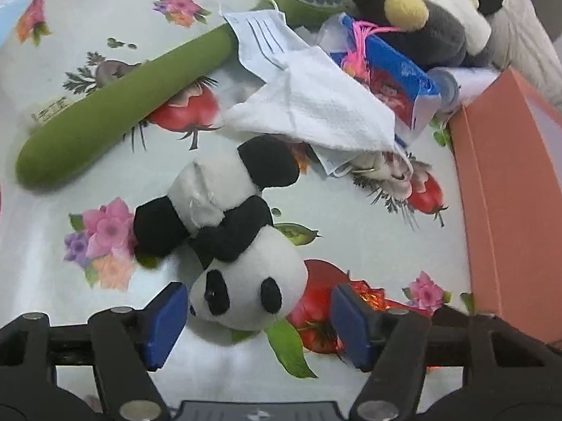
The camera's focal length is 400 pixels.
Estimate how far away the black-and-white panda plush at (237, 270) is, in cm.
20.9
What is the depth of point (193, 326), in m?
0.22
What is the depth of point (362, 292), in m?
0.29
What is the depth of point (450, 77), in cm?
45.7
